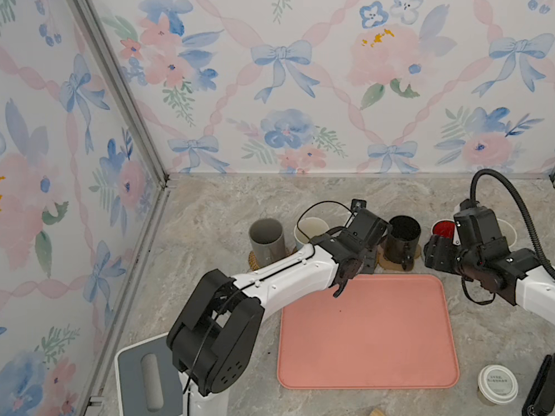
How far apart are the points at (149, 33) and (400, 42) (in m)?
0.57
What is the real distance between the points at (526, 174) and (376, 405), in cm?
83.0
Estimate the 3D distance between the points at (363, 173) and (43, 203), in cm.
80.1
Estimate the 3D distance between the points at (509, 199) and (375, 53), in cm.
56.1
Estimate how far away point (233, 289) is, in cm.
52.4
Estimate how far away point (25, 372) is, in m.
0.72
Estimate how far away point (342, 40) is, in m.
0.95
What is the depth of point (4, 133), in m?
0.67
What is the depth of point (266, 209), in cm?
115.3
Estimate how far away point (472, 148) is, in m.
1.20
